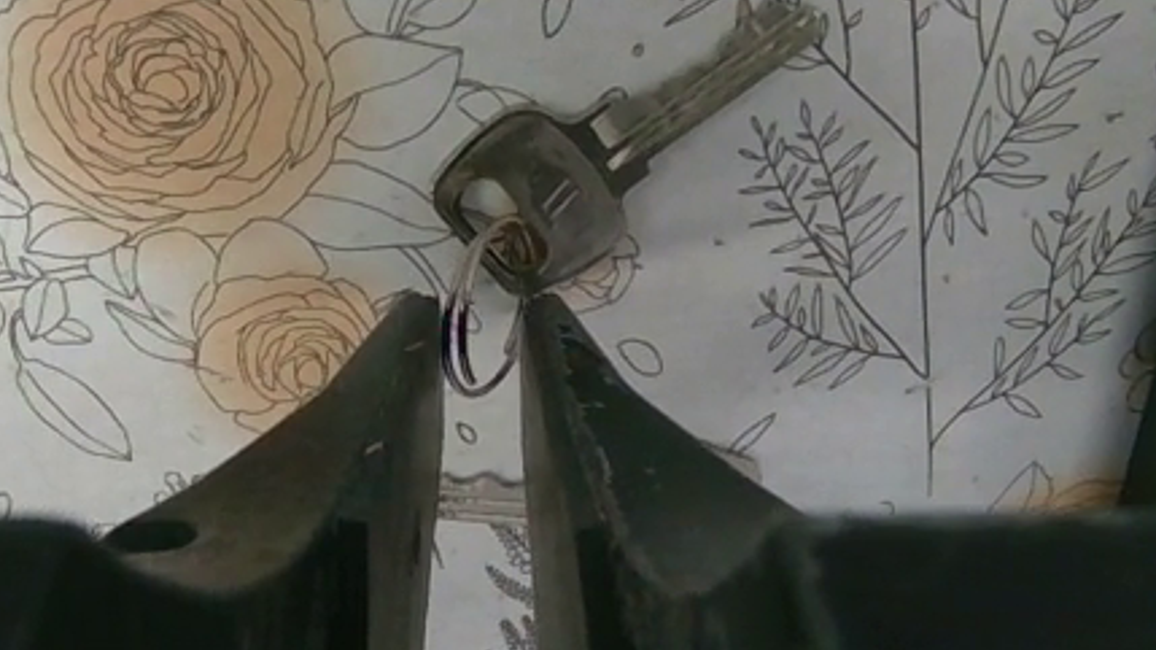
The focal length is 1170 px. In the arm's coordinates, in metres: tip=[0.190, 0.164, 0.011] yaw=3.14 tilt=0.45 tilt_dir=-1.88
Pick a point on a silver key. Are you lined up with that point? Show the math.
Silver key: at (564, 165)
Going straight down, the gripper lands at: (471, 283)
Gap right in the picture ≈ 0.012 m
Gap up in the picture ≈ 0.017 m
Picture right, in the arm's axes = (cos(yaw), sin(yaw)) = (cos(3.14), sin(3.14)) = (-1.000, 0.002)
Picture up, in the arm's axes = (-sin(yaw), cos(yaw)) = (-0.002, -1.000)
Move = gap right * picture right + gap up * picture up = 0.012 * (-1.000, 0.002) + 0.017 * (-0.002, -1.000) = (-0.012, -0.017) m
Target = tip + move = (0.190, 0.164) + (-0.012, -0.017) = (0.178, 0.147) m
Distance to move = sqrt((-0.012)^2 + (-0.017)^2) = 0.021 m
Lined up (within 0.02 m)? 0.021 >= 0.02, so no
